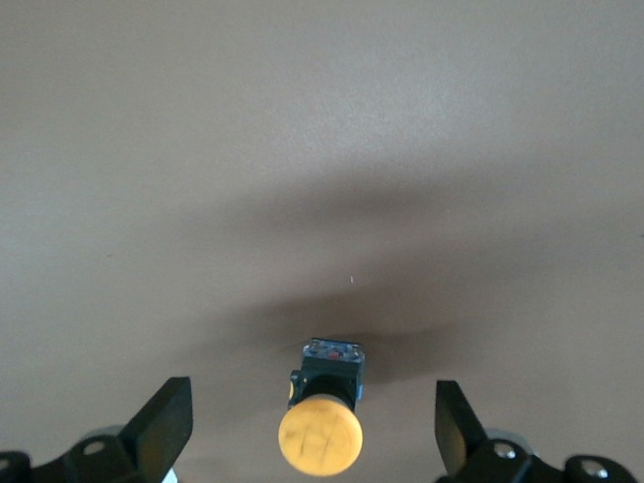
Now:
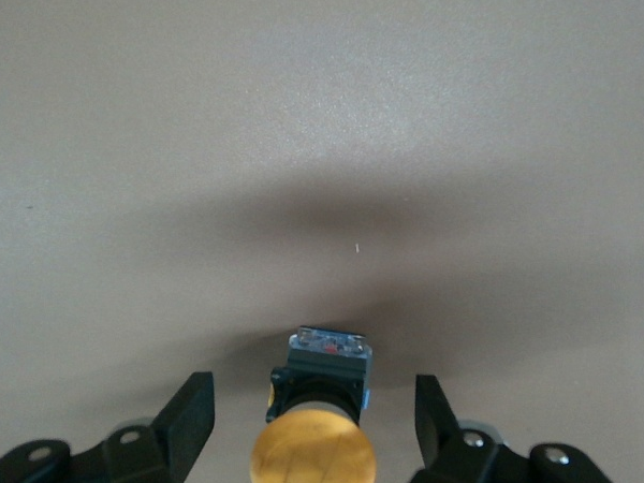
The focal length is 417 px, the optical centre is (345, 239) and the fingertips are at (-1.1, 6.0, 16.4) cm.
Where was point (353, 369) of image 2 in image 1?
[350, 371]
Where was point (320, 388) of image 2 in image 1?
[325, 384]
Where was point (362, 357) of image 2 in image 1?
[357, 362]
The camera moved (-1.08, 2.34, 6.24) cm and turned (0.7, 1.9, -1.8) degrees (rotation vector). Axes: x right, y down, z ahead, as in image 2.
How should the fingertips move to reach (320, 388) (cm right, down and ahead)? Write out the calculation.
Same point in image 1: (325, 384)
Lens distortion: small
Without the rotation = (325, 384) rotated by (-0.7, -1.9, 1.8) degrees = (306, 389)
Shift in x = 306 - 320 = -14 px
Pixels from centre = 306 - 345 = -39 px
Depth = (focal length · move right - pixels from centre · move ahead) / shift = (417 · (-1.08) - (-39) · 6.24) / (-14) = (-450.36 - (-243.36)) / (-14) = -207 / (-14) = 14.8 cm
Right of the camera = (x - centre x) · depth / focal length = (320 - 345) · 14.8 / 417 = -0.9 cm
Down from the camera = (y - centre y) · depth / focal length = (388 - 239) · 14.8 / 417 = 5.3 cm
Offset = (right, down, depth) - fingertips = (-0.9, 5.3, 14.8) - (-1.1, 6.0, 16.4) = (0.2, -0.7, -1.6) cm
Between the fingers? yes
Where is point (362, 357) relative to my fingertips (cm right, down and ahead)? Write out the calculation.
Same point in image 1: (357, 362)
Lens distortion: small
Without the rotation = (357, 362) rotated by (-0.7, -1.9, 1.8) degrees = (339, 368)
Shift in x = 339 - 362 = -23 px
Pixels from centre = 339 - 345 = -6 px
Depth = (focal length · move right - pixels from centre · move ahead) / shift = (417 · (-1.08) - (-6) · 6.24) / (-23) = (-450.36 - (-37.44)) / (-23) = -412.92 / (-23) = 18.0 cm
Right of the camera = (x - centre x) · depth / focal length = (362 - 345) · 18.0 / 417 = 0.7 cm
Down from the camera = (y - centre y) · depth / focal length = (357 - 239) · 18.0 / 417 = 5.1 cm
Offset = (right, down, depth) - fingertips = (0.7, 5.1, 18.0) - (-1.1, 6.0, 16.4) = (1.8, -0.9, 1.6) cm
Between the fingers? no
